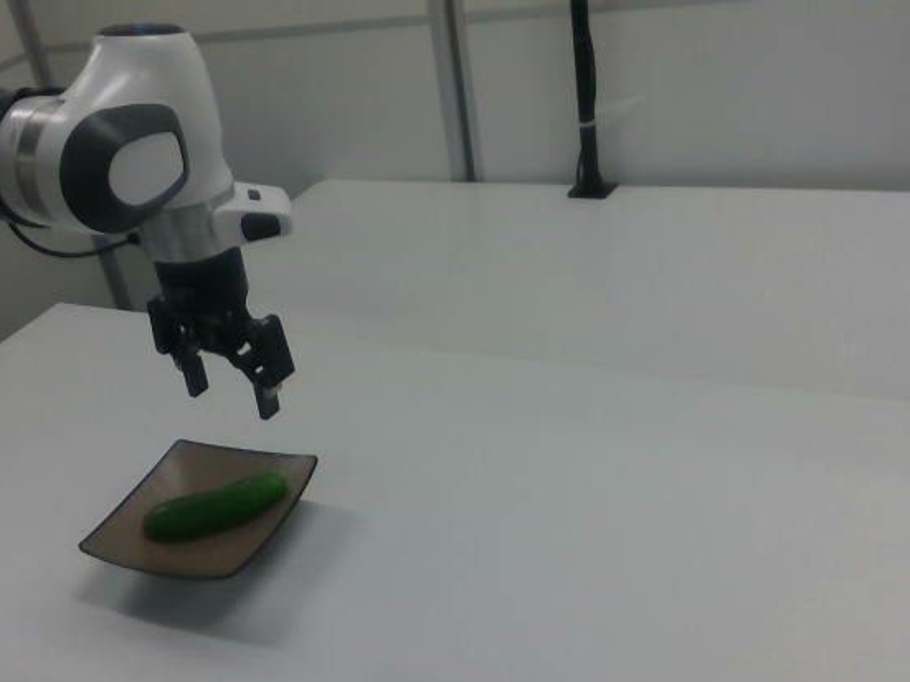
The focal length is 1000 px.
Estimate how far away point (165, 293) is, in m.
0.860
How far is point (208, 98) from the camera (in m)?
0.782
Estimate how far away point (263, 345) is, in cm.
85.9
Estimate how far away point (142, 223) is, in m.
0.815
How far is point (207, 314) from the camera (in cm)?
85.7
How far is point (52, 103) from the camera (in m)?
0.724
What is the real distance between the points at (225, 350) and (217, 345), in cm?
0.9
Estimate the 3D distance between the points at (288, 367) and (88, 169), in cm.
26.2
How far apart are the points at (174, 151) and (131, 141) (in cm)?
4.4
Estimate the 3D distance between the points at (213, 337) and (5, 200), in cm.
21.3
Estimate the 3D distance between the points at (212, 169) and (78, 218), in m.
0.132
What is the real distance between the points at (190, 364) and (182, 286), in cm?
12.8
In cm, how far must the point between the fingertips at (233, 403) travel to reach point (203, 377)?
4.6
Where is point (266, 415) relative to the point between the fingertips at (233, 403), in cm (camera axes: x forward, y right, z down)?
-3.5, 3.5, 1.0
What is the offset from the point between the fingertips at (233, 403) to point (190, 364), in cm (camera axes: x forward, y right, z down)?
0.2, -4.1, -3.8
